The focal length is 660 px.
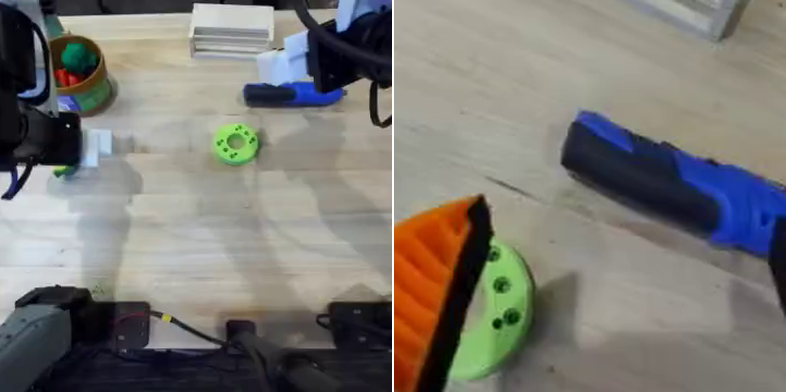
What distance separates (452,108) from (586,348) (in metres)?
0.174

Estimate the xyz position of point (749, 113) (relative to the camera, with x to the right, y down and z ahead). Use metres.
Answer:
(0.106, -0.055, 0.431)

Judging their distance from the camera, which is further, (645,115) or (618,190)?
(645,115)

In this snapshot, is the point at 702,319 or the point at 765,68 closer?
the point at 702,319

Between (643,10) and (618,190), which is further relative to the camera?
(643,10)

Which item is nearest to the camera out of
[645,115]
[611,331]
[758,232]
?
[758,232]

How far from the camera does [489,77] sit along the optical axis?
17.00 inches

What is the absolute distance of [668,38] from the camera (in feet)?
1.456

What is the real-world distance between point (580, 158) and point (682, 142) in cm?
8.3

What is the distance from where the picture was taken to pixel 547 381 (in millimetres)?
384

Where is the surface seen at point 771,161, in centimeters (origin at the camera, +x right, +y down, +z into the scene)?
(11.8, -2.2, 42.3)

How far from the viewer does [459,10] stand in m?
0.444

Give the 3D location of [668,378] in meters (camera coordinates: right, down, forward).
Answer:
(0.047, 0.108, 0.386)

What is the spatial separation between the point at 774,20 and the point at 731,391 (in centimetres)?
25.1

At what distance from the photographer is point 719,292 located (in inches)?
15.74

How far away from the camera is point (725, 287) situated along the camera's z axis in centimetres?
40.1

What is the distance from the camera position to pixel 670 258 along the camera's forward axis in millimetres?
405

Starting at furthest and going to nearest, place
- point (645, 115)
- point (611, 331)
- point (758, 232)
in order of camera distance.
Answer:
1. point (645, 115)
2. point (611, 331)
3. point (758, 232)

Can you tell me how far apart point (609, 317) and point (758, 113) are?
167mm

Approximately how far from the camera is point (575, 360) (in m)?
0.387

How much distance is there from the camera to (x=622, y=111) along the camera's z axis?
428 millimetres

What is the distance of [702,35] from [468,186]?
0.186 metres

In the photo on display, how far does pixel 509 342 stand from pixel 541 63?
183 mm
